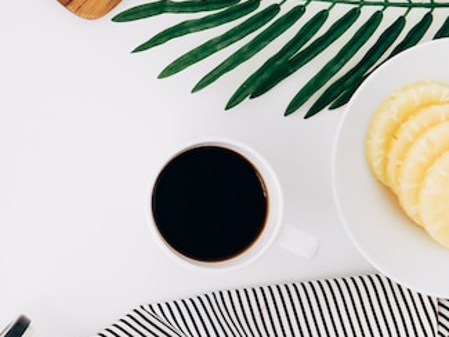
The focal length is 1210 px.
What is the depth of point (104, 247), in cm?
82.8
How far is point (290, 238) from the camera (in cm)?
77.3
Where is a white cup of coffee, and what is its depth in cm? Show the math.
Pixel: (223, 206)
Edges: (156, 177), (317, 249)
Apparent span = sqrt((317 - 156)^2 + (249 - 177)^2) = 176 px
Real span: about 11.4 cm
Distance from the camera = focal length * real span / apparent span = 1210 * 11.4 / 176 = 78.4 cm
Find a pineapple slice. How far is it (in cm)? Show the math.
Pixel: (398, 116)
Edges: (366, 159), (435, 82)
Apparent span = sqrt((435 - 366)^2 + (159 - 82)^2) = 103 px
Real span: about 6.4 cm
Distance from the camera = focal length * real span / apparent span = 1210 * 6.4 / 103 = 75.2 cm
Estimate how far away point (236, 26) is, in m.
0.796
